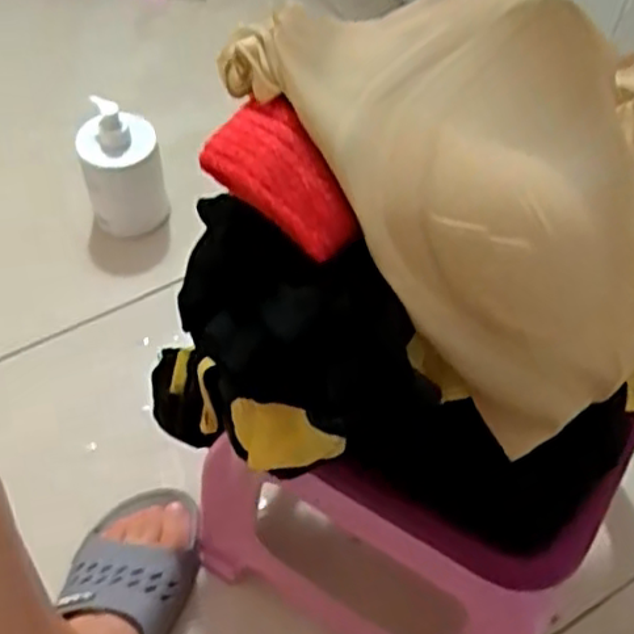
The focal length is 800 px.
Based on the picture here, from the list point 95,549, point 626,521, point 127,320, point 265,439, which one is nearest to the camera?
point 265,439

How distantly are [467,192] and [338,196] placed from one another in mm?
54

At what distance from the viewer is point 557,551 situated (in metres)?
0.44

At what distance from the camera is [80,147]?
2.665ft

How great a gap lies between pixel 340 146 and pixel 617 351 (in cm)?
16.4

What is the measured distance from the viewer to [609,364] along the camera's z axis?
14.87 inches

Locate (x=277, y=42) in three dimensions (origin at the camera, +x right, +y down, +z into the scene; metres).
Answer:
(-0.017, -0.117, 0.343)

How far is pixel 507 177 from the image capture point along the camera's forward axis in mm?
327

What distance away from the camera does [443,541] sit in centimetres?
44.3

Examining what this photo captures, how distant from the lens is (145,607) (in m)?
0.62

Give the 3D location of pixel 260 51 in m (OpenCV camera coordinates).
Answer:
(-0.025, -0.117, 0.355)

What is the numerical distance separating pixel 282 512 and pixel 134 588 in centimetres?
15.5

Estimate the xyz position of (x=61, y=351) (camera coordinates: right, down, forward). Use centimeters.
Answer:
(-26.9, 3.6, 84.2)

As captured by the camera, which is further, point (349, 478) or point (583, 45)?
point (349, 478)

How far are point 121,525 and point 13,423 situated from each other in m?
0.22

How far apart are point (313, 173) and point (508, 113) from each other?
0.09m

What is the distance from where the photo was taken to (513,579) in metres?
0.45

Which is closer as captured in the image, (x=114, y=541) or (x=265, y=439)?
(x=265, y=439)

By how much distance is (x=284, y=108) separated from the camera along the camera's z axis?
0.35m

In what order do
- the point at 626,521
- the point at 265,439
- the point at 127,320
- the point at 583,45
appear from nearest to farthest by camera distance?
1. the point at 583,45
2. the point at 265,439
3. the point at 626,521
4. the point at 127,320

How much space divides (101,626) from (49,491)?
0.774 feet

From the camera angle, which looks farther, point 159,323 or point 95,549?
point 159,323

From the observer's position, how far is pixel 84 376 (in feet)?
2.74
